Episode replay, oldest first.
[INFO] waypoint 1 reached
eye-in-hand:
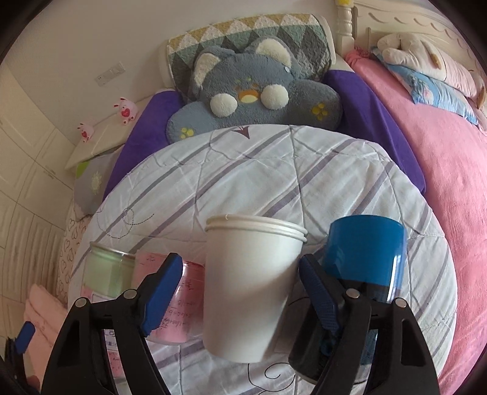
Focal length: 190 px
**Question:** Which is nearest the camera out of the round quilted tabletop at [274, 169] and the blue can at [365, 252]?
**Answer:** Should be the blue can.

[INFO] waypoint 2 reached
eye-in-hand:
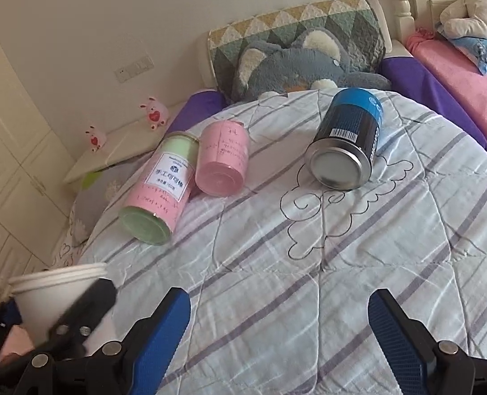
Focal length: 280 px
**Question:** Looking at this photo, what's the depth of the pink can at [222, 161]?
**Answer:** Its depth is about 0.289 m.

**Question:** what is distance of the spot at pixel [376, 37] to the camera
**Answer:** I'd estimate 0.790 m.

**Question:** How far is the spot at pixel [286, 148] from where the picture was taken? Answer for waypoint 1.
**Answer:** Approximately 0.202 m.

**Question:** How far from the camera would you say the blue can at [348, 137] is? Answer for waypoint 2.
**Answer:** Its depth is about 0.225 m.

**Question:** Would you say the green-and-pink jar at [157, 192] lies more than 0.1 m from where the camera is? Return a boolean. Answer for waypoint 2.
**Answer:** True

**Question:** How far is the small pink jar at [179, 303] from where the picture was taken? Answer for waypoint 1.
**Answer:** Estimated at 0.114 m.

